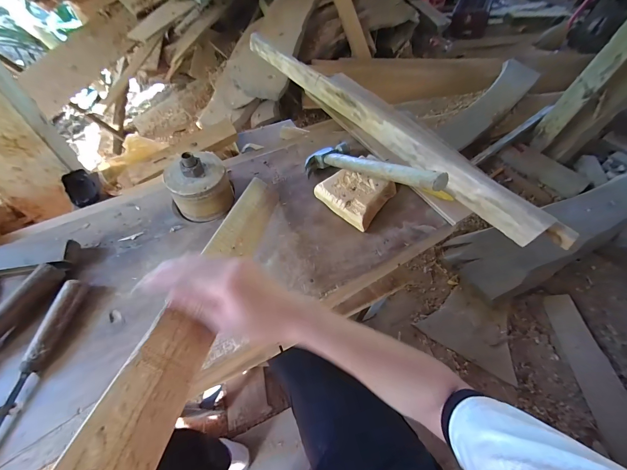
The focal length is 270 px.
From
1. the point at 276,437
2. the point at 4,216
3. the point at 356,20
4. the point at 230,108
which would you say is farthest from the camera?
the point at 356,20

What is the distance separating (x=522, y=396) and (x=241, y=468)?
3.233 feet

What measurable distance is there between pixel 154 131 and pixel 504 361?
220.6 cm

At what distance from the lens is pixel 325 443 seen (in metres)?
0.501

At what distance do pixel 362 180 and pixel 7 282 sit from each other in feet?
1.955

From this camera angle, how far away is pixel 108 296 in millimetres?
414

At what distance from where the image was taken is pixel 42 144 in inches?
22.88

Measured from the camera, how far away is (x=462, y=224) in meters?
1.369

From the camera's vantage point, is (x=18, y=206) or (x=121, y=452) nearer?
(x=121, y=452)

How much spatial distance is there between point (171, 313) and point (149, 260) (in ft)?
0.709

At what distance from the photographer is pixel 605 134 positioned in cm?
183.8

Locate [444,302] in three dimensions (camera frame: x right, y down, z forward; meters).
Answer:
(0.561, 0.288, 1.172)

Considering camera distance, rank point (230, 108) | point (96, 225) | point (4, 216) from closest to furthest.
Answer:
point (96, 225)
point (4, 216)
point (230, 108)

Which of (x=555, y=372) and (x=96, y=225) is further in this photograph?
(x=555, y=372)

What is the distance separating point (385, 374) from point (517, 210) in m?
0.345

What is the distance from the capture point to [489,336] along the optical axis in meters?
1.071

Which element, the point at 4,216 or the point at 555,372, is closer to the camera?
the point at 4,216

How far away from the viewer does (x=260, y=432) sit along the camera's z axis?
0.918m

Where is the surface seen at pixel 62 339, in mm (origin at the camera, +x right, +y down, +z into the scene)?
(-347, 144, 378)

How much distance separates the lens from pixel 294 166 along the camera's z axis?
580mm

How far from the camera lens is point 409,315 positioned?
1.160 meters

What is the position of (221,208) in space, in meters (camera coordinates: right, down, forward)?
(-0.165, -0.048, 0.492)

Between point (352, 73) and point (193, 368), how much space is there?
2.291m
